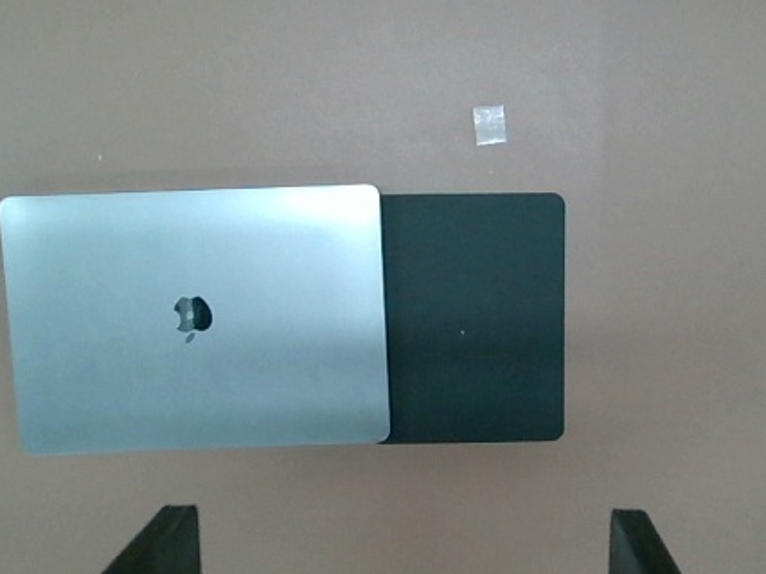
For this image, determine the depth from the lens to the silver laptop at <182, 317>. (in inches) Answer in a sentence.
The silver laptop at <182, 317> lies at roughly 21.9 in from the camera.
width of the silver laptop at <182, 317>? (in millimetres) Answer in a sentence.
The true width of the silver laptop at <182, 317> is 209 mm.
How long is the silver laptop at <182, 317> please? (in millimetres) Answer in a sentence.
The physical length of the silver laptop at <182, 317> comes to roughly 302 mm.
